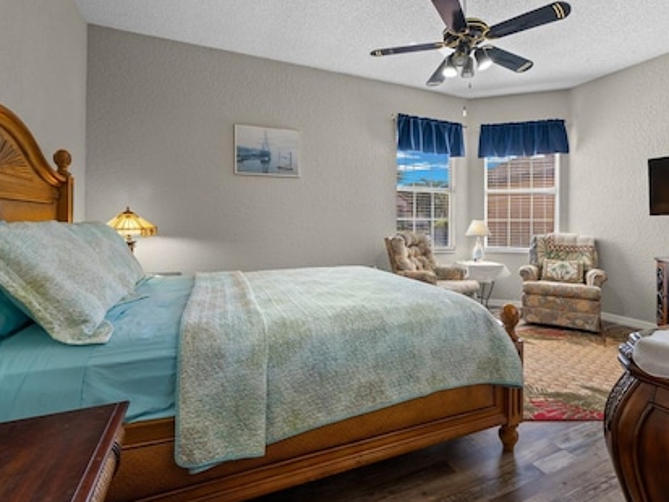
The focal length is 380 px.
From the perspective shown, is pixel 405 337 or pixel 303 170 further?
pixel 303 170

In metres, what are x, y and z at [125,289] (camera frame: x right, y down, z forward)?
(-1.02, 0.18, 2.06)

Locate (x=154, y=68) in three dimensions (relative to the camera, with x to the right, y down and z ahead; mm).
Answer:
(-1613, -1689, 3581)

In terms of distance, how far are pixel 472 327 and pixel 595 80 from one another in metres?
4.06

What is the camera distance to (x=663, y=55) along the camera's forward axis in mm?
3372

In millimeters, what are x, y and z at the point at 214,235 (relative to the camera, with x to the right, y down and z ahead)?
(-1138, -175, 3919)

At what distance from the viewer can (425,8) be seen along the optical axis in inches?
109

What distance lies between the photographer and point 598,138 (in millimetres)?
4075

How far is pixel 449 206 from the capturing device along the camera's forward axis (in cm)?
501

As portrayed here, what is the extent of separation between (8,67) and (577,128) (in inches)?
205

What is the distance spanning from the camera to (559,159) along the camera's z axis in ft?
14.8

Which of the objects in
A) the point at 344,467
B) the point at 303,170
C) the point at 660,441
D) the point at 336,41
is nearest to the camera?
the point at 660,441

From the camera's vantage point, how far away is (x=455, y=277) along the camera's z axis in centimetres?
417

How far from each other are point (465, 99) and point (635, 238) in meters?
2.62

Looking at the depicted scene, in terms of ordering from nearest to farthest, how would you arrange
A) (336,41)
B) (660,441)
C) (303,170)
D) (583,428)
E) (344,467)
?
(660,441) < (344,467) < (583,428) < (336,41) < (303,170)

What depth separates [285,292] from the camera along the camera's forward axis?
218 cm

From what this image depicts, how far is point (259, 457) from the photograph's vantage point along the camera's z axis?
57.5 inches

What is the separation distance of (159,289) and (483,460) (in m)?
1.97

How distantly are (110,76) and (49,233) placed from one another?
96.5 inches

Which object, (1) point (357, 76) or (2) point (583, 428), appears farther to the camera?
(1) point (357, 76)

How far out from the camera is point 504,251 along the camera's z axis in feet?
16.0

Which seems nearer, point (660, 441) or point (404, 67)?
point (660, 441)

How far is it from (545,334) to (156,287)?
3484 millimetres
